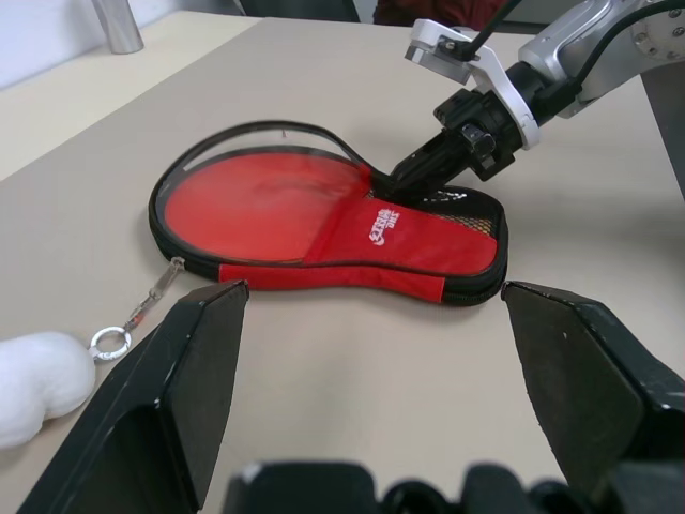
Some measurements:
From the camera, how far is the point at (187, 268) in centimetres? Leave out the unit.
29.2
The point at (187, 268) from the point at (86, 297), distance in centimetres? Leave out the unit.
7.0
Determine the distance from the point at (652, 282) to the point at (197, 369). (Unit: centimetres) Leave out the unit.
31.3
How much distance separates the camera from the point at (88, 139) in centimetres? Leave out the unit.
45.0
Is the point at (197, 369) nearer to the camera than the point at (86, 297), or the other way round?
point at (197, 369)
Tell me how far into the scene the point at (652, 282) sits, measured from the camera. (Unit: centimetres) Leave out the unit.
27.9
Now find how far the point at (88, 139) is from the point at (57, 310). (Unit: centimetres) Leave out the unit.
25.3
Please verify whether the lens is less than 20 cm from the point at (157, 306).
no
